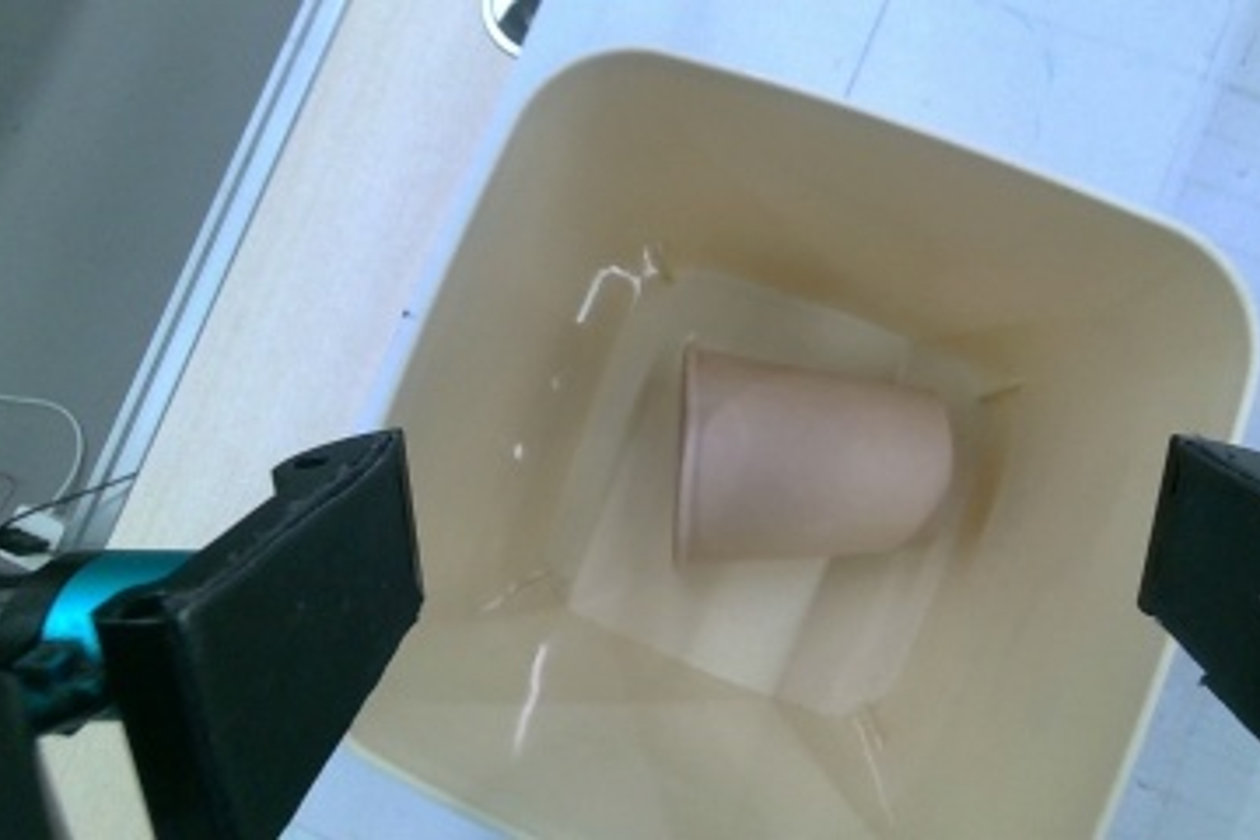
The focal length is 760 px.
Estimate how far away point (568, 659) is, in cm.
24.2
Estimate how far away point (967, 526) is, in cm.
27.0
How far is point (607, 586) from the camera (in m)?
0.28
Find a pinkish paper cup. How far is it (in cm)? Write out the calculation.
Pixel: (810, 477)
Opposite edges: (680, 456), (953, 456)
Apparent size = 953 - 680 = 273 px
Real size ~ 8.5 cm
Depth = focal length * real size / apparent size = 760 * 8.5 / 273 = 23.7 cm
